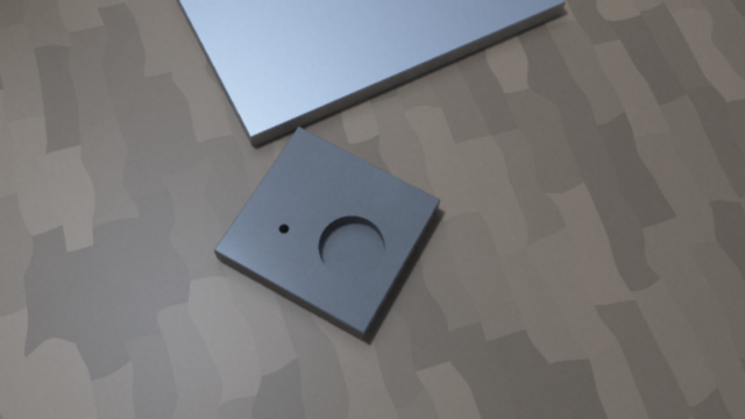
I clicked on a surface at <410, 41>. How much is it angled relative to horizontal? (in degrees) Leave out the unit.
0
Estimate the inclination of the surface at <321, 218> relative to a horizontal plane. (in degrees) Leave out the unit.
0
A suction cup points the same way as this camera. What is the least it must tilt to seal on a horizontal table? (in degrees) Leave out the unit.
23
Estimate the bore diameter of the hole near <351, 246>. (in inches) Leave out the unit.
1
